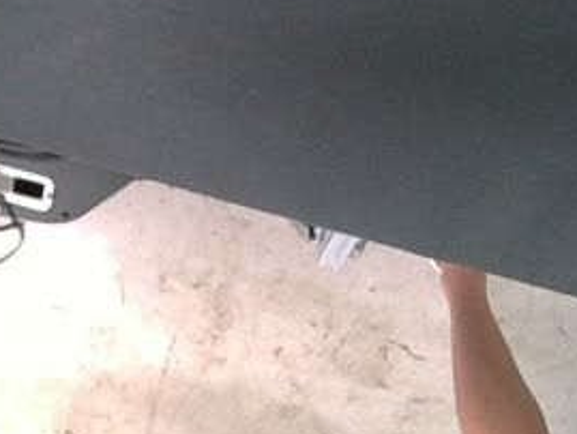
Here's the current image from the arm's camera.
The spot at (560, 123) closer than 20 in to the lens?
Yes
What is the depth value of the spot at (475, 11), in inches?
Approx. 7.6 in
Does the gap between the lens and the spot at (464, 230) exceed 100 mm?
Yes
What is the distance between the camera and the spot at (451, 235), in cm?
Approx. 24.4 cm
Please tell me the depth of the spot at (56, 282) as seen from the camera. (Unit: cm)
Approx. 154.7 cm
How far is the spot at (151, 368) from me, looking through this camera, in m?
Approx. 1.715 m
